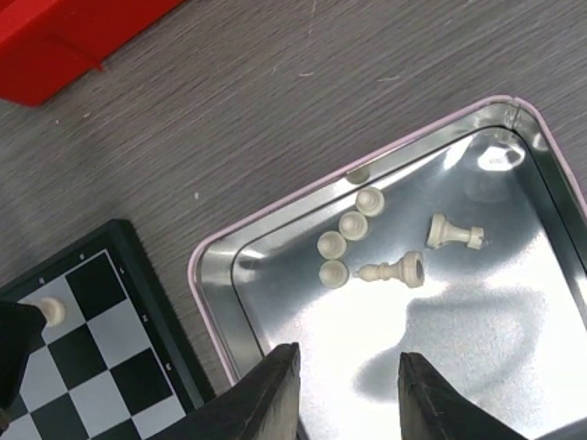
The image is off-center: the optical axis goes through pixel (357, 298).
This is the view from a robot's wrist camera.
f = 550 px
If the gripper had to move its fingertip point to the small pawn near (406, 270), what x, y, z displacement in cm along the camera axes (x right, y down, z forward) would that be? [2.8, -3.3, 13.9]
